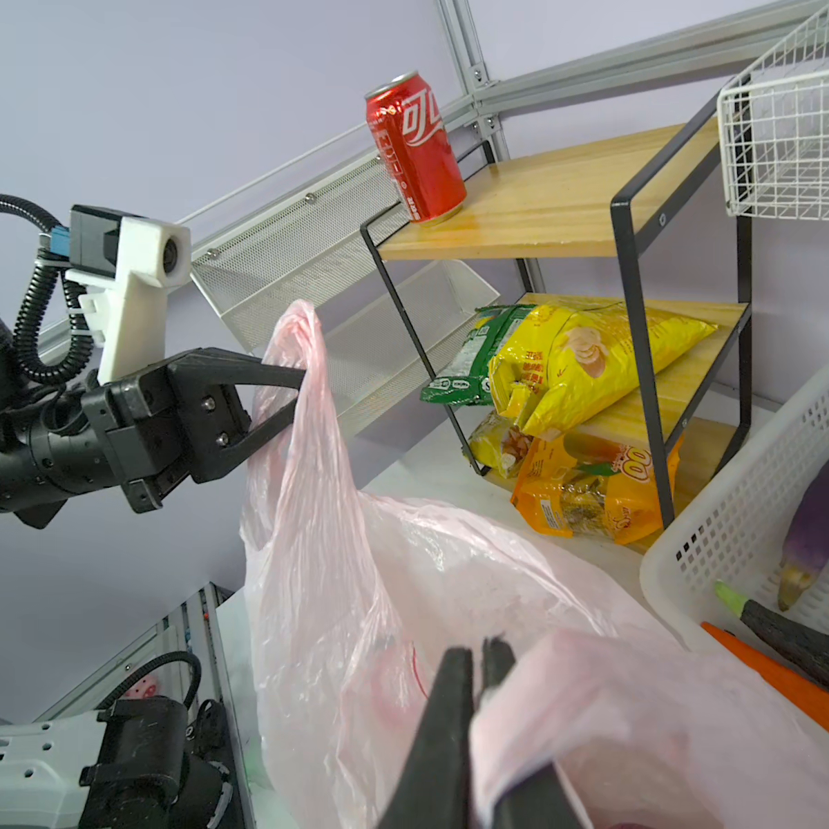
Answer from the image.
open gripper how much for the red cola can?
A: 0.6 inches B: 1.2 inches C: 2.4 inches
C: 2.4 inches
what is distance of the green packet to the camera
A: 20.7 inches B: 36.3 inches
A: 20.7 inches
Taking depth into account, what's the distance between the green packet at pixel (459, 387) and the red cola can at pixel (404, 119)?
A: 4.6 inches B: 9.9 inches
B: 9.9 inches
